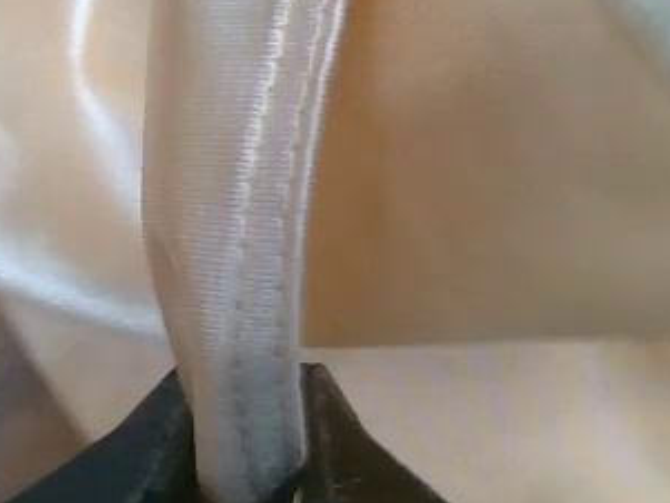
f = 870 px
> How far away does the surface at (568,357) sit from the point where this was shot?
about 22.2 cm
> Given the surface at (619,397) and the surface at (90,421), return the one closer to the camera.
the surface at (90,421)
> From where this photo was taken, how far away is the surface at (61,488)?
about 9.1 cm
